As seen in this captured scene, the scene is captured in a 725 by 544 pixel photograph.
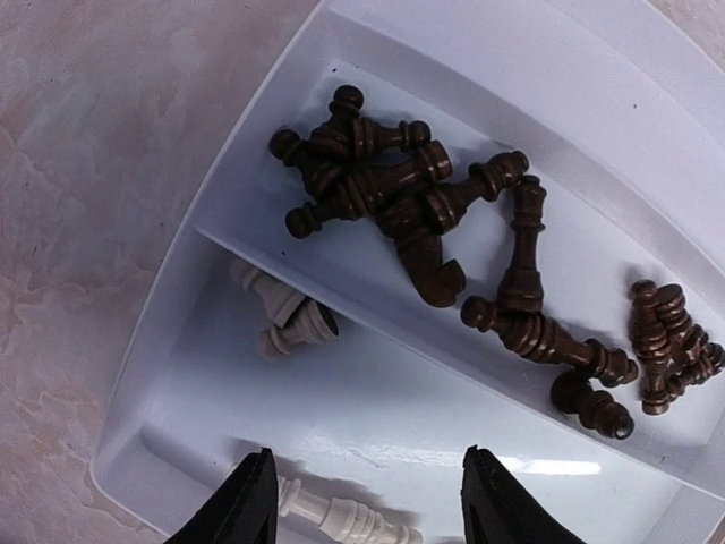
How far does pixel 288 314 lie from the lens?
127mm

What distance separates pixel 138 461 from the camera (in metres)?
0.133

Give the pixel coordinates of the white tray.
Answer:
(171, 340)

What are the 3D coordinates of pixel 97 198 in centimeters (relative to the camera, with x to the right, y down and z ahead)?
(-11.2, -3.1, 14.1)

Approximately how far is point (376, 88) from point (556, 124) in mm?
73

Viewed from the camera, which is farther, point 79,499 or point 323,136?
point 79,499

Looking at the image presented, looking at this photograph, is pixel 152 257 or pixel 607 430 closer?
pixel 607 430

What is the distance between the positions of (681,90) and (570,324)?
0.127 m

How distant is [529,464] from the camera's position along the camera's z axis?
0.471ft

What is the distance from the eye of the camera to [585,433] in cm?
13.8

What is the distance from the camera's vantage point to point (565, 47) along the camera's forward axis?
0.139 m

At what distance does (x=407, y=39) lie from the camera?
0.451 feet

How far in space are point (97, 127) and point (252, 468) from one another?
152mm

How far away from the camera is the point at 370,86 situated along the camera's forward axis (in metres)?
0.139

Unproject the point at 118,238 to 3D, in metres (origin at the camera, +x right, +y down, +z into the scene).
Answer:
(-0.100, -0.014, 0.142)

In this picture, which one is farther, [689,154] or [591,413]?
[689,154]

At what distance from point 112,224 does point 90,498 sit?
0.138m

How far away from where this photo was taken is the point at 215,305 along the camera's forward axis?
141 millimetres
